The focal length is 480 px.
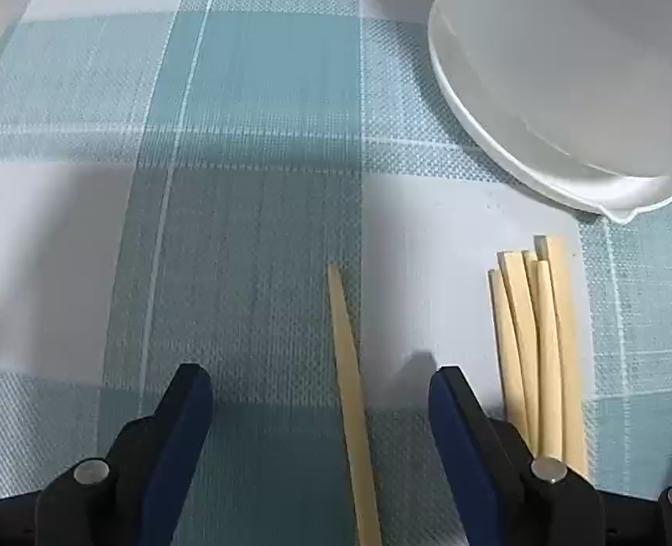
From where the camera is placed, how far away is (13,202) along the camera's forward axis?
134mm

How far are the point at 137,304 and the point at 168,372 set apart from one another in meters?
0.022

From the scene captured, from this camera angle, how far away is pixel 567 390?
131 millimetres

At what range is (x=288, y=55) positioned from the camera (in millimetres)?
160

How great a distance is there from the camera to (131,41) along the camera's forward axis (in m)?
0.157

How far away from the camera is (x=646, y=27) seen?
0.249 ft

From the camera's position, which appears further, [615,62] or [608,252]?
[608,252]

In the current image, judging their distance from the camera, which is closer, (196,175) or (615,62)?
(615,62)

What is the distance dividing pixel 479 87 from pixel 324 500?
126 millimetres

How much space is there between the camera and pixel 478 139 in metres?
0.146

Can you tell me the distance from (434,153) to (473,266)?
40 mm

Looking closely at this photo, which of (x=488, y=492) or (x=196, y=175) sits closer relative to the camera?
(x=488, y=492)

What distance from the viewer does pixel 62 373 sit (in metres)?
0.121

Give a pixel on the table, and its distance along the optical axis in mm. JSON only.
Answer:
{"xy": [241, 101], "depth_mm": 153}

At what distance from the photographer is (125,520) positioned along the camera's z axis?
0.067 m

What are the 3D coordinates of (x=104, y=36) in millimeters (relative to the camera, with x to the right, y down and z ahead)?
(-90, -92, 157)

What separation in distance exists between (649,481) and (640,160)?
0.102 metres

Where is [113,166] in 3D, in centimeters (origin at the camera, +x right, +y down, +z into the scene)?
(-7.1, -3.4, 14.2)
